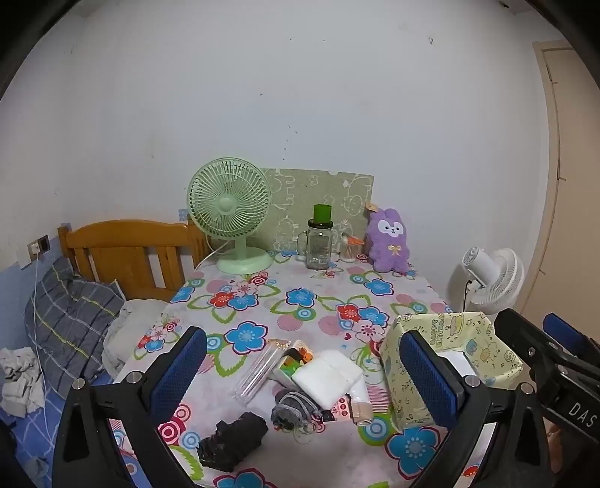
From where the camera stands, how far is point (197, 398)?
27.6cm

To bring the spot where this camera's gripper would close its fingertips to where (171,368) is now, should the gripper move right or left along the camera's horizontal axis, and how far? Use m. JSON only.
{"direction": "left", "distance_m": 0.051}

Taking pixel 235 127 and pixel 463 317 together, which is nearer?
pixel 463 317

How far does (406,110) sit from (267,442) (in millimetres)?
933

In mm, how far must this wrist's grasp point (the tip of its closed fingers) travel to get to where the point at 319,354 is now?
221

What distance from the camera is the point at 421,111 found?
0.603 meters

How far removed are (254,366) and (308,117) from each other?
69.5cm

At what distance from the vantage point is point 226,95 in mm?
583

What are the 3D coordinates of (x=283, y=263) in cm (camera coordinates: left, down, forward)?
(5.9, 0.4, 71.8)

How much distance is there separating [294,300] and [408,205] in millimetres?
539

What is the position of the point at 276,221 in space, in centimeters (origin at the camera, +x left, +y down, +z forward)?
(8.9, -13.7, 77.3)

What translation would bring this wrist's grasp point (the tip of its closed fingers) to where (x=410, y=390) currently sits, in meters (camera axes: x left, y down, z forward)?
(-0.131, 0.122, 0.097)

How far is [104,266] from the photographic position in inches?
30.93

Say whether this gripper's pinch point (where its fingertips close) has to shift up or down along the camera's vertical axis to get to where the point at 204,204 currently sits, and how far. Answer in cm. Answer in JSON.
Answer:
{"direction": "up", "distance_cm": 17.5}

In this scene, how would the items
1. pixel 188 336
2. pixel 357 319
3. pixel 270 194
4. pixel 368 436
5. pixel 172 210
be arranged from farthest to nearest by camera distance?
pixel 172 210, pixel 270 194, pixel 357 319, pixel 368 436, pixel 188 336

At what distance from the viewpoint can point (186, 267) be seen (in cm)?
82.2

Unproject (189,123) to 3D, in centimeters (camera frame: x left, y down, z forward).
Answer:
(38.5, -47.2, 61.5)

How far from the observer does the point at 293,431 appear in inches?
9.65

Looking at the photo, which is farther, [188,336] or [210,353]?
[210,353]

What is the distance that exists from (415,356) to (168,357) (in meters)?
0.107

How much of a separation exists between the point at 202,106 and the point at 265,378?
31.58 inches

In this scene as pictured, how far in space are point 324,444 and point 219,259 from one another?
58.8 centimetres

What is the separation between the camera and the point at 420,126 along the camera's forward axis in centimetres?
62.9

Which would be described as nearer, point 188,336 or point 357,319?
point 188,336

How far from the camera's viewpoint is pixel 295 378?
0.932 feet

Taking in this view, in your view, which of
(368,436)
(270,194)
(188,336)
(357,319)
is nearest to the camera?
(188,336)

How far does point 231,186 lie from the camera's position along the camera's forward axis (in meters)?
0.500
